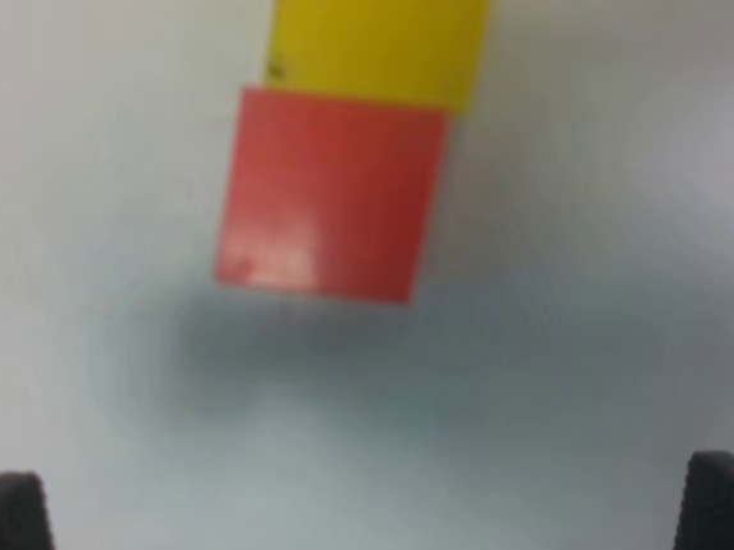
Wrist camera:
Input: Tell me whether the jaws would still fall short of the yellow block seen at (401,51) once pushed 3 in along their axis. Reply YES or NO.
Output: NO
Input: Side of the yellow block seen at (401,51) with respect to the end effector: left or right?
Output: Right
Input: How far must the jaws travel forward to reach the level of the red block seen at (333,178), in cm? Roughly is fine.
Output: Approximately 5 cm
